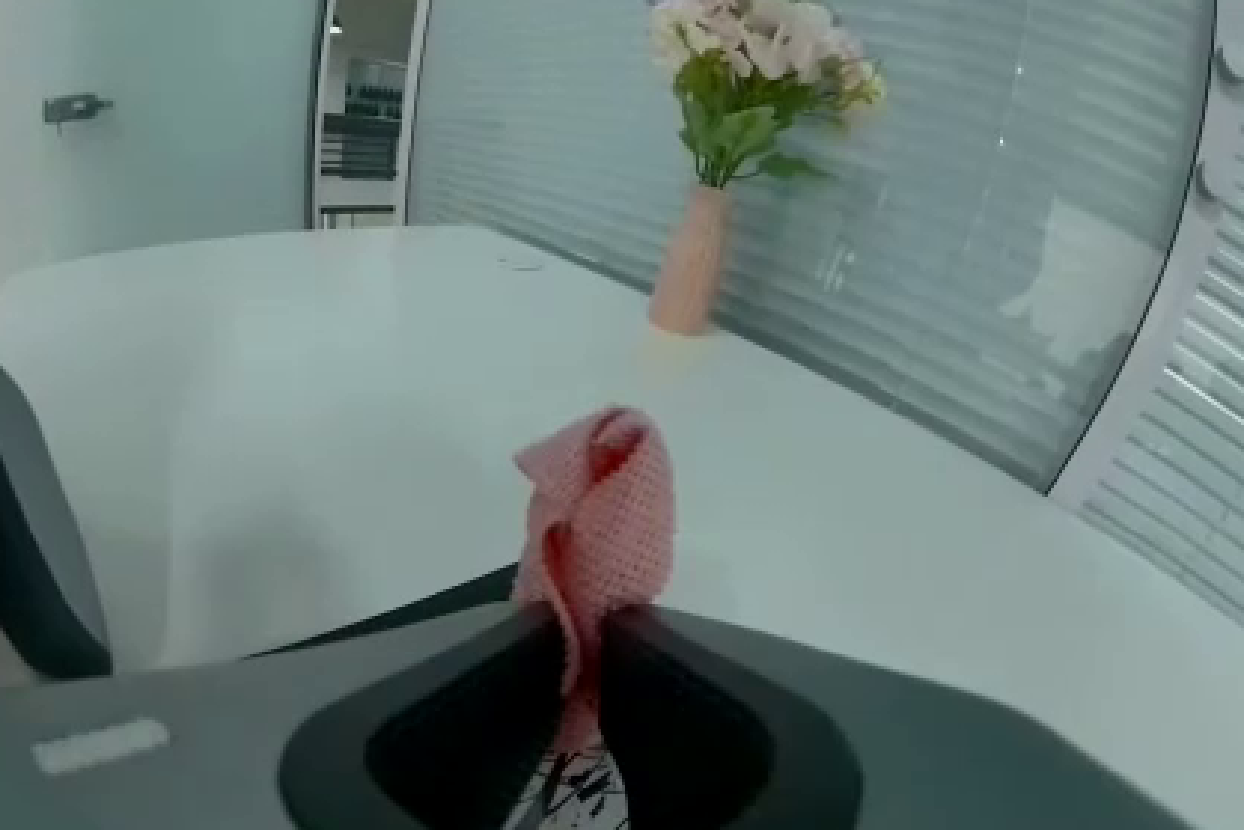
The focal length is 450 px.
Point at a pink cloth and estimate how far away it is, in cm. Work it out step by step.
Position in the image: (599, 519)
Edges: (519, 578), (668, 578)
Size in the image = 668 - 519 = 149 px
True size ~ 3.7 cm
Distance = focal length * true size / size in the image = 450 * 3.7 / 149 = 11.2 cm
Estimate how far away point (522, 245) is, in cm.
59.3
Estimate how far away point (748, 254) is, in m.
0.429
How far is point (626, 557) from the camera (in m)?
0.102
